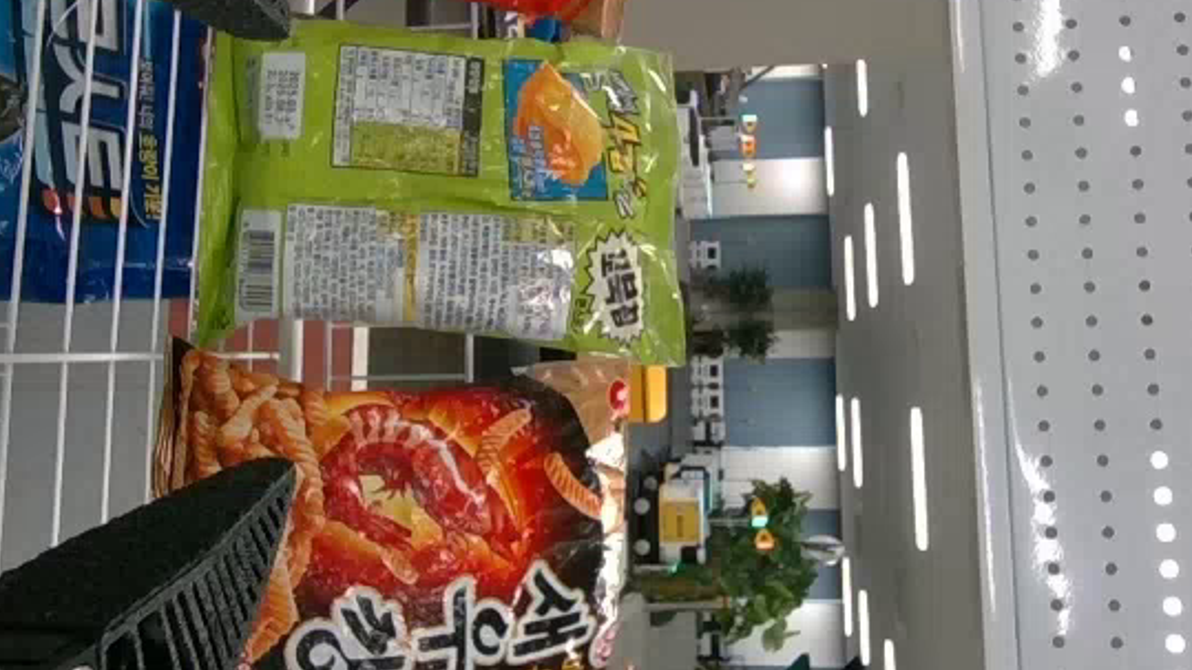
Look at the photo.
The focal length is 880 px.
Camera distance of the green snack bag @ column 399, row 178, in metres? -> 0.387
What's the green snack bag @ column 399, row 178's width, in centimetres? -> 13.3
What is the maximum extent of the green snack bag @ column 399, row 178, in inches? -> 8.6
